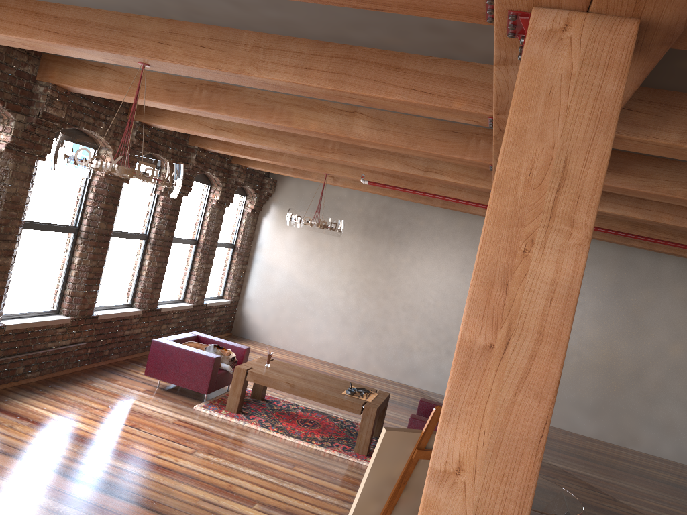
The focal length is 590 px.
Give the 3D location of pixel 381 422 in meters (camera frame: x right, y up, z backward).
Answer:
(0.47, -2.37, -7.30)

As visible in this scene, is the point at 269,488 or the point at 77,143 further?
the point at 269,488

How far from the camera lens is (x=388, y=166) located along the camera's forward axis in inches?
247

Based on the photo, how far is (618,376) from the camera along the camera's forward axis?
987cm

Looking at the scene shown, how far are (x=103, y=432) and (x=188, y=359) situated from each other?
1.54m

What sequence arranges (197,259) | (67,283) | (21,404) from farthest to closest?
(197,259) → (67,283) → (21,404)

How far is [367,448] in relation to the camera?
6.57 metres

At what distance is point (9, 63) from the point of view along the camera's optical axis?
5353 mm

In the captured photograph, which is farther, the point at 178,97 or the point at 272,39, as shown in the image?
the point at 178,97

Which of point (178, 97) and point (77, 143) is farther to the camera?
point (178, 97)

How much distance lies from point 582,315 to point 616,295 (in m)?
0.64

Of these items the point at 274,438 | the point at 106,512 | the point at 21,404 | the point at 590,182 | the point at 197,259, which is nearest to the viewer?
the point at 590,182

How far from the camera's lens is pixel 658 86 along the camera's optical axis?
9.66 feet

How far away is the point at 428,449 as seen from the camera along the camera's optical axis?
2600 mm

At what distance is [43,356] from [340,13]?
220 inches

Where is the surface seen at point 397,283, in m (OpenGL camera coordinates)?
(0.99, -0.98, -10.87)

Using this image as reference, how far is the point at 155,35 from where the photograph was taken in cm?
370

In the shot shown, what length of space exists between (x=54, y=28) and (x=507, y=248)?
3.50 m

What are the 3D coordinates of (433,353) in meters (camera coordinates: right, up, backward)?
(1.61, -2.21, -10.62)

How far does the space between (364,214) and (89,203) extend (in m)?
5.32

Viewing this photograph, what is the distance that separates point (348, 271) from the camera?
36.4 feet

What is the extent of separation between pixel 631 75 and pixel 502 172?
2.48ft

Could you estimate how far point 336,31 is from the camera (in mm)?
3225
